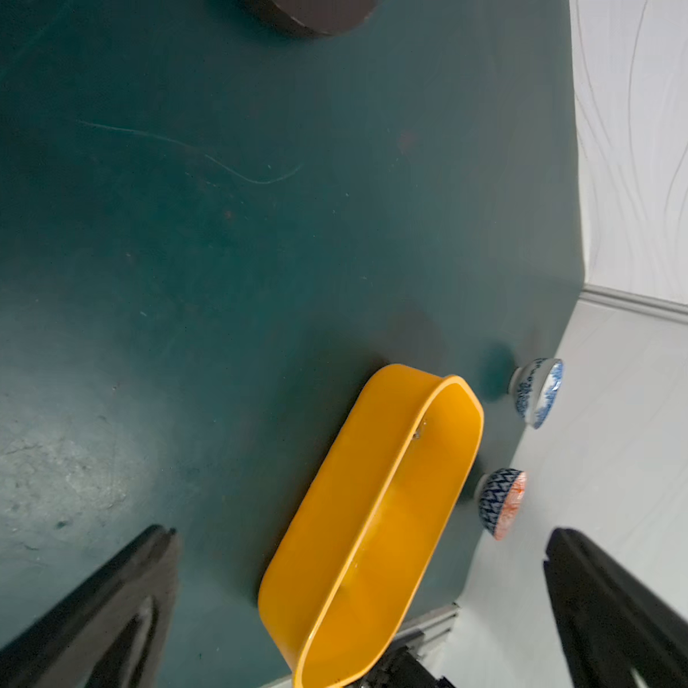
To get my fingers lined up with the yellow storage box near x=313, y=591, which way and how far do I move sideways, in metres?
About 0.033 m to the left, I think.
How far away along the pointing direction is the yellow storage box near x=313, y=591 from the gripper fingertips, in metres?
Approx. 0.093 m.
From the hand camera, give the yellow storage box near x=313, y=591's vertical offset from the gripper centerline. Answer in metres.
0.168 m down in the tool frame.
